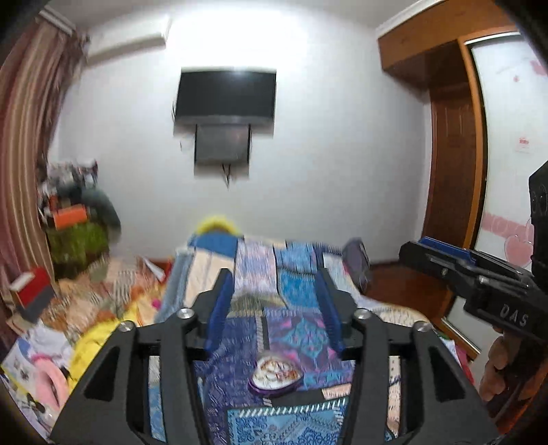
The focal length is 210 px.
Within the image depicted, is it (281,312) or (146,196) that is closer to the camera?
(281,312)

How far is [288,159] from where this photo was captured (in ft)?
5.165

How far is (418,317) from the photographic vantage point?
0.471 metres

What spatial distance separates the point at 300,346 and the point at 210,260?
1.691 feet

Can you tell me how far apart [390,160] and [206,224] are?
1749 mm

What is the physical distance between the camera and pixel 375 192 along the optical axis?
1.791 meters

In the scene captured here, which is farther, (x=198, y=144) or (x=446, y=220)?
(x=446, y=220)

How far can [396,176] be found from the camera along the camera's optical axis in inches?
70.52

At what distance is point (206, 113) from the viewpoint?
130.5 cm

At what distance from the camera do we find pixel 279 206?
166.1cm

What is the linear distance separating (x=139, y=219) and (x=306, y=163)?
1.431 meters

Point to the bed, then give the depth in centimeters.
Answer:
[294, 325], 46.1 centimeters

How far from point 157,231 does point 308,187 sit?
1.276 meters

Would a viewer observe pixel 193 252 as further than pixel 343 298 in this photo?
Yes

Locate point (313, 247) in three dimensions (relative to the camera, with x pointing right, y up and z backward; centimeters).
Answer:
(18.8, -13.0, -100.8)

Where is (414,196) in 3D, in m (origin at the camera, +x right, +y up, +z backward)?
(1.498, 0.262, -1.897)

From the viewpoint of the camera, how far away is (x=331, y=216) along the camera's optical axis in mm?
1767

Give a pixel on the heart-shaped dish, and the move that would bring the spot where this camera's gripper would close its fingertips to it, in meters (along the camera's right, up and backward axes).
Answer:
(275, 374), offset (0.002, -0.247, -0.178)

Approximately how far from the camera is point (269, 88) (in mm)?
1336
